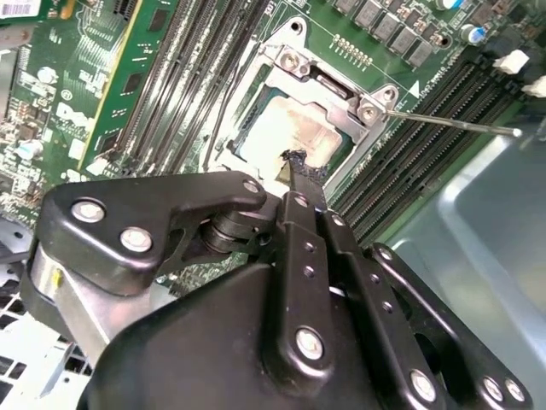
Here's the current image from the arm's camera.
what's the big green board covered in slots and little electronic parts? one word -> motherboard
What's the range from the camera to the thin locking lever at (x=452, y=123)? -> About 12.6 cm.
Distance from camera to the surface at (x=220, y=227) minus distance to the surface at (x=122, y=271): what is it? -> Close to 4.2 cm.
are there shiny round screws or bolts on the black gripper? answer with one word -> yes
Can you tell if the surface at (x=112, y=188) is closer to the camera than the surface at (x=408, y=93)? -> Yep
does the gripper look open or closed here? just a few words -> closed or nearly closed
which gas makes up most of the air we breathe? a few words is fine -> nitrogen
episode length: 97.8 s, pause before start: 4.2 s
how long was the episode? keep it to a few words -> 97.8 s
